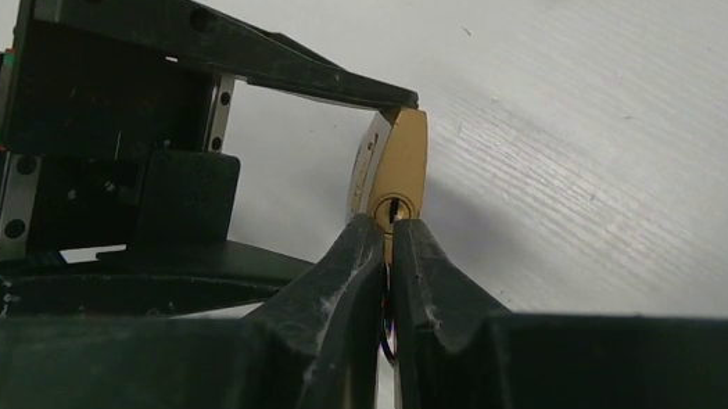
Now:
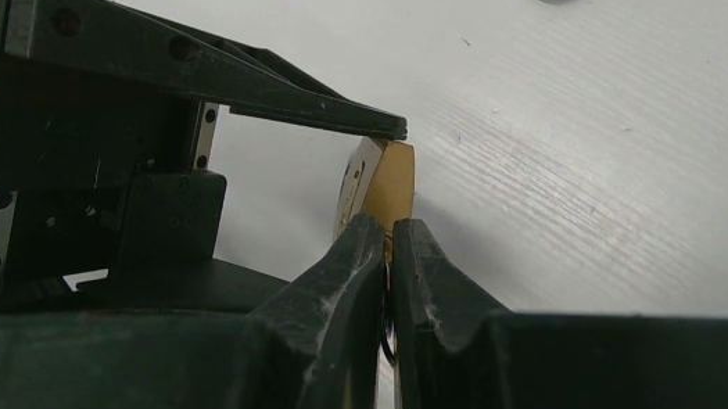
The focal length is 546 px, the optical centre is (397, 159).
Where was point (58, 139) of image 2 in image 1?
moved
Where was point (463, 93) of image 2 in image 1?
[464, 82]
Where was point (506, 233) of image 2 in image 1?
[507, 221]
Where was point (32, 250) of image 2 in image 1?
moved
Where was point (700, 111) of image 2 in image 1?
[701, 98]
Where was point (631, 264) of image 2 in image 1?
[631, 251]
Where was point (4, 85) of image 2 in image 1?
moved
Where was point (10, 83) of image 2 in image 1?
moved
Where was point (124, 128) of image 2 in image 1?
moved
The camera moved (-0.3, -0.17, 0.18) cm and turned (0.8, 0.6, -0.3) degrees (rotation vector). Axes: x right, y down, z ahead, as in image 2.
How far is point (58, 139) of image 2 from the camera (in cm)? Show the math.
Same point in image 1: it moved, so can't triangulate
Depth: about 16.6 cm
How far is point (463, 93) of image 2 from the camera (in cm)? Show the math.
Same point in image 1: (464, 82)
Lens distortion: small
Without the rotation = (464, 82) rotated by (-0.8, -0.6, 0.3) degrees = (458, 90)
Disparity in x = 458 - 463 = -5 px, too small to triangulate
Depth: about 32.5 cm
